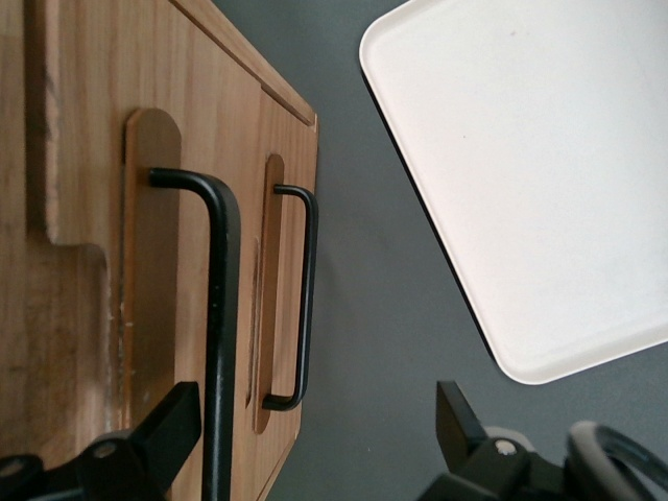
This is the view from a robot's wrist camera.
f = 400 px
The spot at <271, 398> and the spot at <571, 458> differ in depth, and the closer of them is the spot at <571, 458>.
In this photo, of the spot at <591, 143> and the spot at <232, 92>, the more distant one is the spot at <591, 143>.
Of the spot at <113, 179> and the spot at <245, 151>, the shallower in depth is the spot at <113, 179>.
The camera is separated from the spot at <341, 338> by 16.7 inches.
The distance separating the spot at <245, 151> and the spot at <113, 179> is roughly 4.4 inches.
